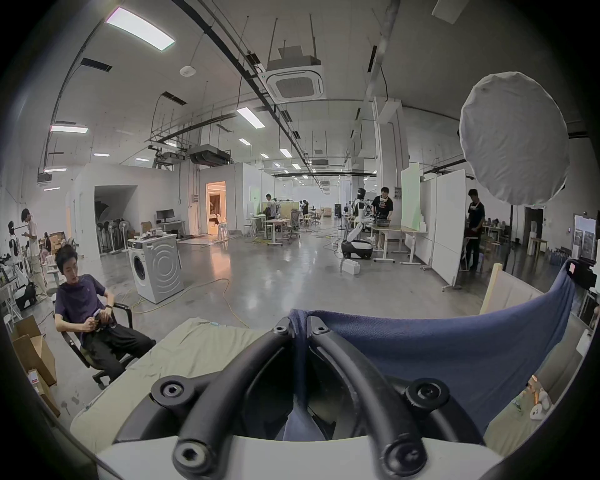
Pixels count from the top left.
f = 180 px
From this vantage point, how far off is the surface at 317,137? 22 feet.
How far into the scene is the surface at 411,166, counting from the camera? 11 feet.
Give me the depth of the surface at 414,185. 11 feet.
